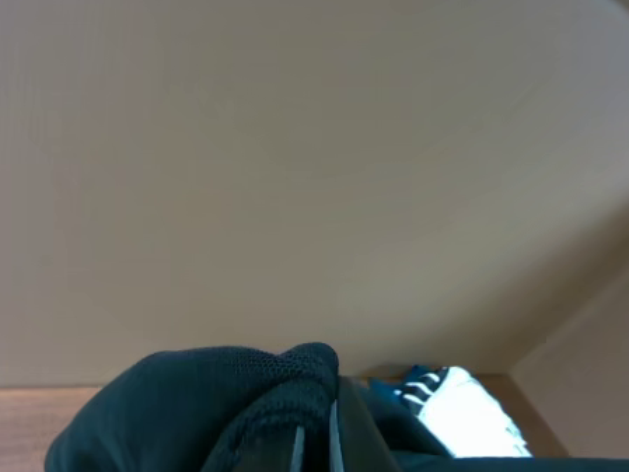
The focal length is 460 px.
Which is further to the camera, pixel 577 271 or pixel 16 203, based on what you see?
pixel 577 271

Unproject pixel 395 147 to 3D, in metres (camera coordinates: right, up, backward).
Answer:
(0.098, 0.107, -0.548)

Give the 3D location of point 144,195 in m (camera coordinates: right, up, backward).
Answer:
(-0.188, 0.045, -0.507)

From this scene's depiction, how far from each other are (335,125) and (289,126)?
2.07 inches

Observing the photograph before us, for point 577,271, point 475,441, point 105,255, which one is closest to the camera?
point 105,255

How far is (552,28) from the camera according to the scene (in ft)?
1.601

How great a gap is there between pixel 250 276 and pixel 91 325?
0.223 meters

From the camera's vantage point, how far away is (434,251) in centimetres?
69.8

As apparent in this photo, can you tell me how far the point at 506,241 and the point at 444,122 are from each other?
0.281 metres

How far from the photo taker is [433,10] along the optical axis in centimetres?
44.7

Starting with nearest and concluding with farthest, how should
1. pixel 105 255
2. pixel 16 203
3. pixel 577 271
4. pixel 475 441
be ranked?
pixel 16 203 → pixel 105 255 → pixel 475 441 → pixel 577 271

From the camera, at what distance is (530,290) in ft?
2.758

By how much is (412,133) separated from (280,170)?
16.2 centimetres

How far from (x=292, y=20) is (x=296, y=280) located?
0.359m

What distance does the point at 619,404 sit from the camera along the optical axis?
0.862 metres

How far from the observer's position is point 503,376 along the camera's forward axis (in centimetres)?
107.3

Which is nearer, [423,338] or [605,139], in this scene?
[605,139]

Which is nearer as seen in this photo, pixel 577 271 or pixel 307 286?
pixel 307 286

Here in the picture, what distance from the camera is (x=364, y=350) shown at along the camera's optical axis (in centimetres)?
84.2

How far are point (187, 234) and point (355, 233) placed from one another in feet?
0.730

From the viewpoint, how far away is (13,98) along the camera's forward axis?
0.410m

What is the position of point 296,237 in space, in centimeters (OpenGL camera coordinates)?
(-2.4, -0.2, -60.6)

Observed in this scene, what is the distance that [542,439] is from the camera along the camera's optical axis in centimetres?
95.7
